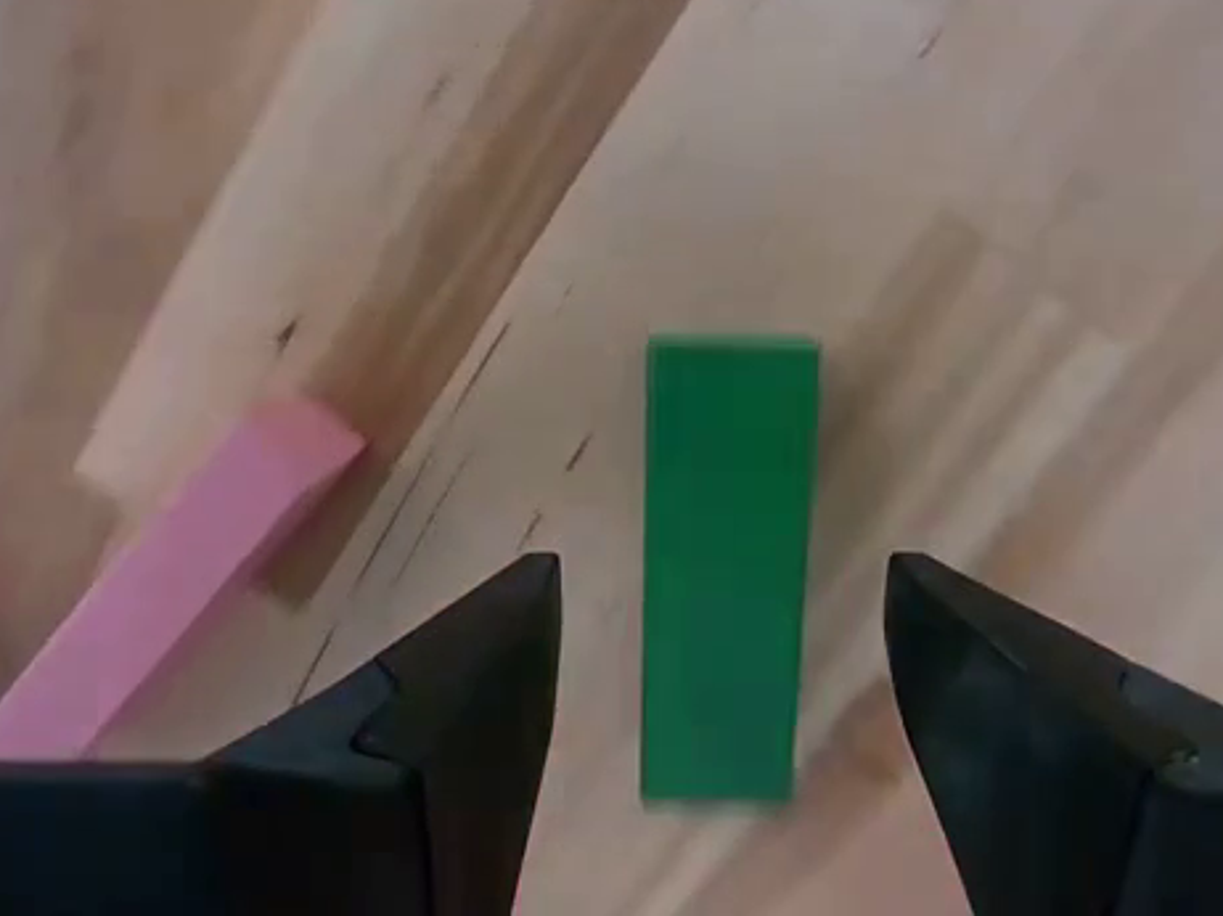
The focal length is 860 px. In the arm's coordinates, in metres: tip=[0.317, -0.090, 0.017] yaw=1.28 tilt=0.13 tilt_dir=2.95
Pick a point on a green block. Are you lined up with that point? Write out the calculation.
Green block: pixel (729, 570)
Going straight down, the gripper lands at: (722, 539)
Error right in the picture ≈ 0.000 m
Error up in the picture ≈ -0.005 m
Picture right, in the arm's axes = (cos(yaw), sin(yaw)) = (cos(1.28), sin(1.28)) = (0.287, 0.958)
Picture up, in the arm's axes = (-sin(yaw), cos(yaw)) = (-0.958, 0.287)
Move = error right × picture right + error up × picture up = 0.000 × (0.287, 0.958) + (-0.005) × (-0.958, 0.287) = (0.005, -0.001) m
New position = tip + move = (0.317, -0.090) + (0.005, -0.001) = (0.322, -0.091) m
Distance to move = √(0.005² + (-0.001)²) = 0.005 m
Lined up (within 0.02 m)? 0.005 < 0.02, so yes
